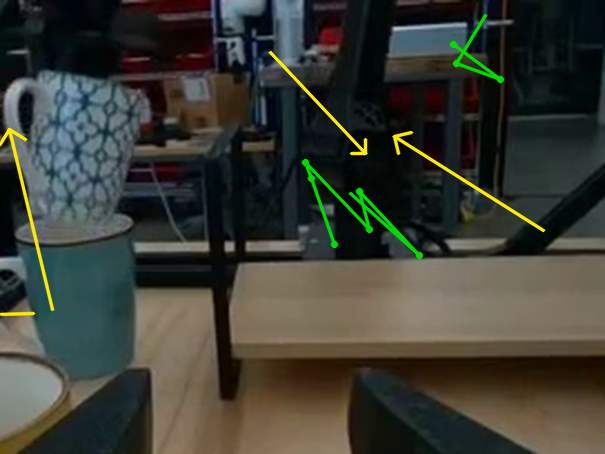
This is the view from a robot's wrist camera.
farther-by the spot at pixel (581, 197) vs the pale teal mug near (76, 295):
8.2in
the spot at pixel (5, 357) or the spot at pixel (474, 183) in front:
the spot at pixel (5, 357)
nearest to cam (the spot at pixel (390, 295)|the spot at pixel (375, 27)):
the spot at pixel (390, 295)
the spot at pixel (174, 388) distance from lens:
21.2in
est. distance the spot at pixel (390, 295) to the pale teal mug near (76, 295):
10.1in
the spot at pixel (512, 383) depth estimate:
21.5in
